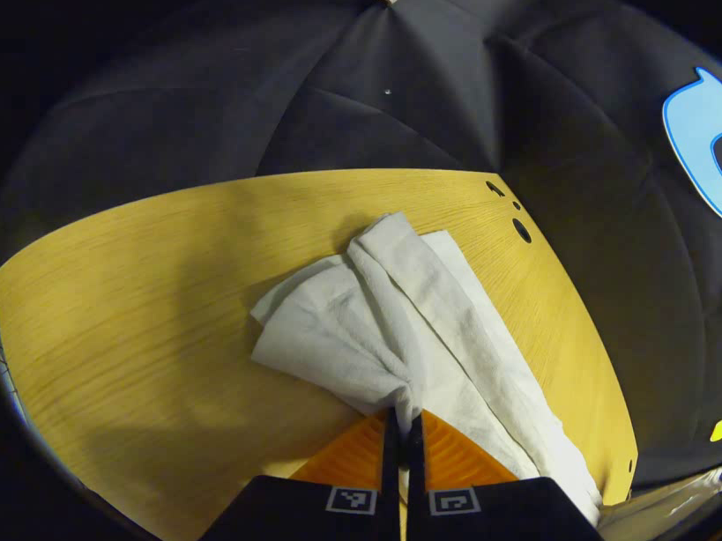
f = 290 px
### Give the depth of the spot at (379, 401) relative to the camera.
0.119 m

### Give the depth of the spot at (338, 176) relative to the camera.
0.219 m

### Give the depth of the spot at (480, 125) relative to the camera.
0.510 m

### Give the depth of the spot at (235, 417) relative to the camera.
0.095 m

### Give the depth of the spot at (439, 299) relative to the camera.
0.189 m

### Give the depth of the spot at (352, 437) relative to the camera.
0.094 m

